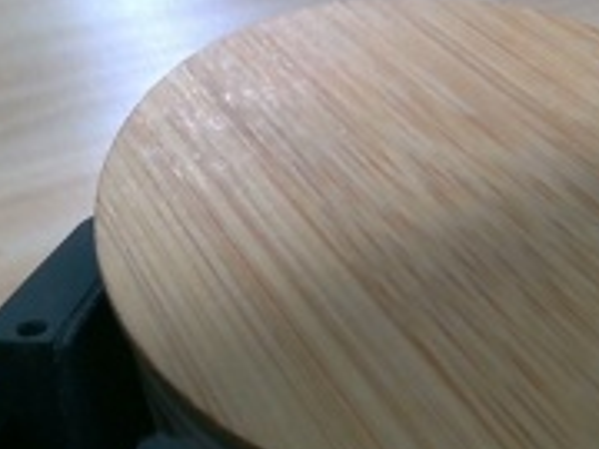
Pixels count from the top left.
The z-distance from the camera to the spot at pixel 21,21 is 263 mm.
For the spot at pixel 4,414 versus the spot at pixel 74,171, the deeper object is the spot at pixel 74,171.
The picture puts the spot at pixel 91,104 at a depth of 229 mm.
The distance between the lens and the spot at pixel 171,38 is 259 mm.
